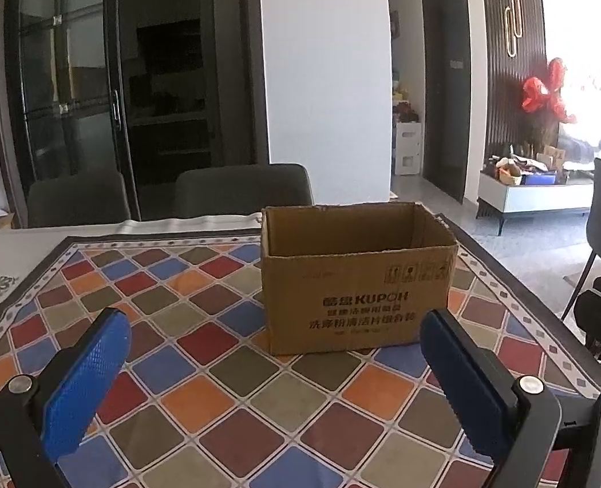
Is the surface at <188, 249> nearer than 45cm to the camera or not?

Nope

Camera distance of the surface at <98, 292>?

Close to 56.6cm.

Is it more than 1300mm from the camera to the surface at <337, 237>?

Nope

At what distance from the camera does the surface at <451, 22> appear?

It's 261.4cm away.

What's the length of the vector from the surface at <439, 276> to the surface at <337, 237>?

Close to 17.7cm.

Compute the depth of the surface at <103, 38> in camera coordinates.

About 133.5cm from the camera.

